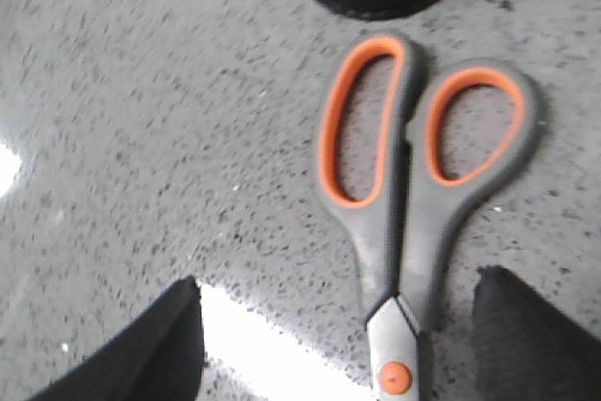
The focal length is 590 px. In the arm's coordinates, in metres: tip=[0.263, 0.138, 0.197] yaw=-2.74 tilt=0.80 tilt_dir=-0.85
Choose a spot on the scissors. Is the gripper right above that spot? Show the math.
Scissors: at (403, 226)
Where the gripper would land: (419, 344)
Error right in the image ≈ -0.001 m
Error up in the image ≈ 0.038 m
Image right, in the arm's axes = (cos(yaw), sin(yaw)) = (cos(-2.74), sin(-2.74)) = (-0.920, -0.391)
Image up, in the arm's axes = (-sin(yaw), cos(yaw)) = (0.391, -0.920)
Move = error right × image right + error up × image up = -0.001 × (-0.920, -0.391) + 0.038 × (0.391, -0.920) = (0.016, -0.035) m
Target = tip + move = (0.263, 0.138) + (0.016, -0.035) = (0.279, 0.103) m
Length of the move = √(0.016² + (-0.035)²) = 0.038 m
Lined up (within 0.02 m)? 0.038 ≥ 0.02, so no
